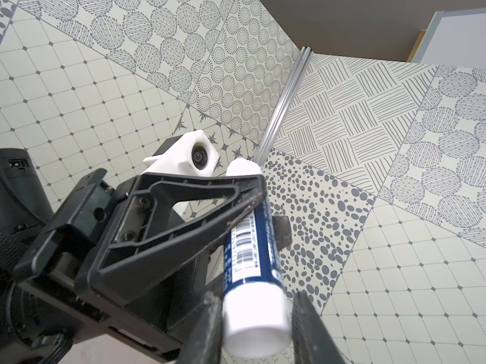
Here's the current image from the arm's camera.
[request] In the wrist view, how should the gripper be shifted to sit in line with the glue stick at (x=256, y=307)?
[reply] Right by 0.0 cm and up by 0.5 cm.
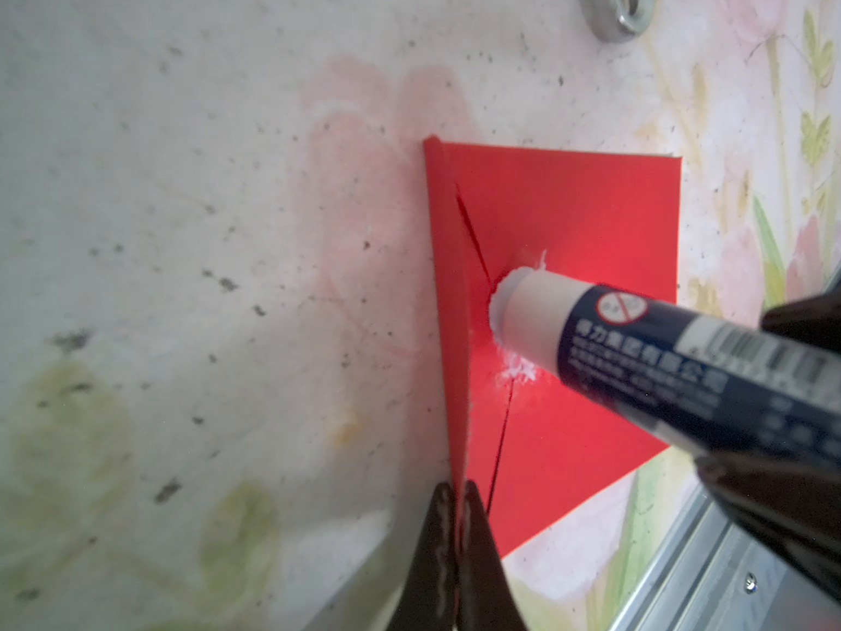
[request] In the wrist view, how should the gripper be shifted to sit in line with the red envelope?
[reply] Right by 1.8 cm and up by 6.3 cm.
